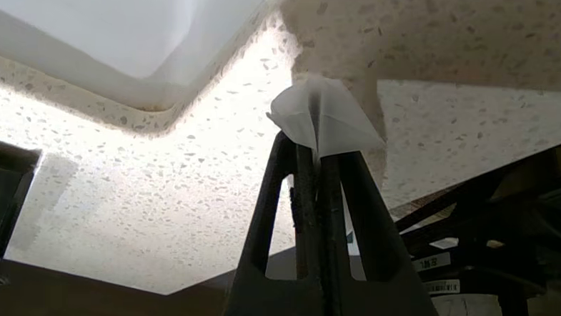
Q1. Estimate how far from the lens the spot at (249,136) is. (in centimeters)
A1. 20.5 cm

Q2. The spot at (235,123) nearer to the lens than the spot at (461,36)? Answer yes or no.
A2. No

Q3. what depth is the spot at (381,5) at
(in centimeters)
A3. 13.8 cm

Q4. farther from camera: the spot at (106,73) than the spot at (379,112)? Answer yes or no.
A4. Yes

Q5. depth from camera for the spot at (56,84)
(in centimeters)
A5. 20.2 cm

